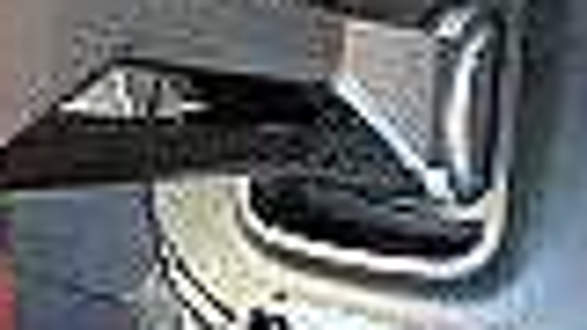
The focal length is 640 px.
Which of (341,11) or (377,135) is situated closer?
(377,135)

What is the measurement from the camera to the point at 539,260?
15.93 inches

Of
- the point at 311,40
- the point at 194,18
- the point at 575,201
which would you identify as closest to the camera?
the point at 194,18

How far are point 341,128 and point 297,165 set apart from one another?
45 mm

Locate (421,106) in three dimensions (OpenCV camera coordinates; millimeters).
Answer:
(71, -32, 345)

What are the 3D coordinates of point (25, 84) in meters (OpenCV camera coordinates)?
(-0.071, -0.022, 0.184)

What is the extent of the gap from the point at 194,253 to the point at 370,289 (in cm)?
17.9

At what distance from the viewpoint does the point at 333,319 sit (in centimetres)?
48.9

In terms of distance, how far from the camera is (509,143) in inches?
15.47

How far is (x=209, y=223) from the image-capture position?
22.39 inches

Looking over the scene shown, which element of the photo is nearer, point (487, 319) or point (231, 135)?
point (231, 135)

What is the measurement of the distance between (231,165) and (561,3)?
0.272 meters

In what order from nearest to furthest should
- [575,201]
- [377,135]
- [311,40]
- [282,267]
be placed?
[311,40], [377,135], [575,201], [282,267]

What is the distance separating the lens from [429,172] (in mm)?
367

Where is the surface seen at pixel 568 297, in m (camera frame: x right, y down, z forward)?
(0.177, 0.085, 0.391)

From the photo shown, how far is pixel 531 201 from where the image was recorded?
409 mm

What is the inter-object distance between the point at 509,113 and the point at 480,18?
0.203 ft

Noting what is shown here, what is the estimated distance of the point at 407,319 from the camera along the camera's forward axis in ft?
1.492

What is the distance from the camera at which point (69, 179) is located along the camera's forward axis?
0.696 feet

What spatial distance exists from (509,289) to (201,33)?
28.6 cm

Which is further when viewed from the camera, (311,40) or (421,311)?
(421,311)

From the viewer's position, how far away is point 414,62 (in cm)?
33.7

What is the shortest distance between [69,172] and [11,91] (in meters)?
0.037
